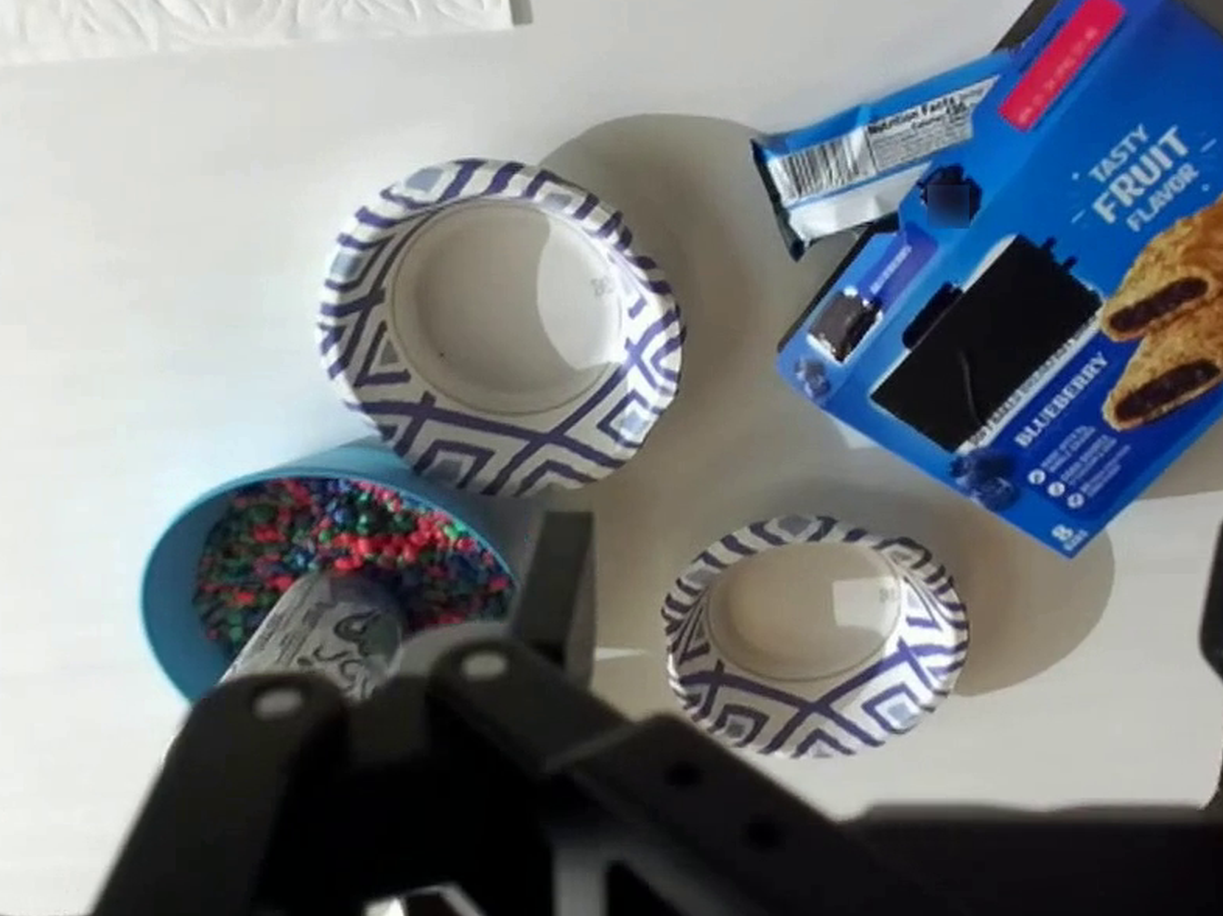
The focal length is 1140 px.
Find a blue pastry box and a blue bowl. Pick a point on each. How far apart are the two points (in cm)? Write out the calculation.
Blue pastry box: pixel (1077, 243), depth ~ 43.0 cm
Blue bowl: pixel (179, 585), depth ~ 51.4 cm
Difference in the image plane ~ 40.0 cm
Depth difference = 51.4 - 43.0 = 8.4 cm
Total distance = sqrt(difference in the image plane**2 + depth difference**2) = sqrt(40.0**2 + 8.4**2) = 40.9 cm
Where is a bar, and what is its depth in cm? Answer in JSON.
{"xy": [883, 150], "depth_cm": 43.3}
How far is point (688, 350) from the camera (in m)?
0.50
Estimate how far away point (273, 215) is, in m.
0.48
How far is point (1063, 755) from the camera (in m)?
0.63
